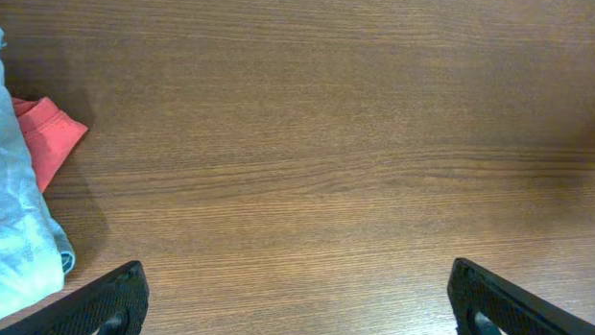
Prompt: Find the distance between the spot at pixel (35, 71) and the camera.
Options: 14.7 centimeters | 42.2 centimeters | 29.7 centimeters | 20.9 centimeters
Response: 29.7 centimeters

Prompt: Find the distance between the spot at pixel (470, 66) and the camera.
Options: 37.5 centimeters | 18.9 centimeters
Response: 37.5 centimeters

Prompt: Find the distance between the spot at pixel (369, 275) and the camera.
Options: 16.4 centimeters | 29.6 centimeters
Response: 29.6 centimeters

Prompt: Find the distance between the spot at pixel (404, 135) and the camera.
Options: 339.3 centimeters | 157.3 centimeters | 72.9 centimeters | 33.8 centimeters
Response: 33.8 centimeters

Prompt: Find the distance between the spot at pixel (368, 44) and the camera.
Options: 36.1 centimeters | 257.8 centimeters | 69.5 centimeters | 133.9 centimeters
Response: 36.1 centimeters

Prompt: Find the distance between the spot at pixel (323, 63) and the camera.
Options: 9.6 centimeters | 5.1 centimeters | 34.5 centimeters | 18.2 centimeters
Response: 34.5 centimeters

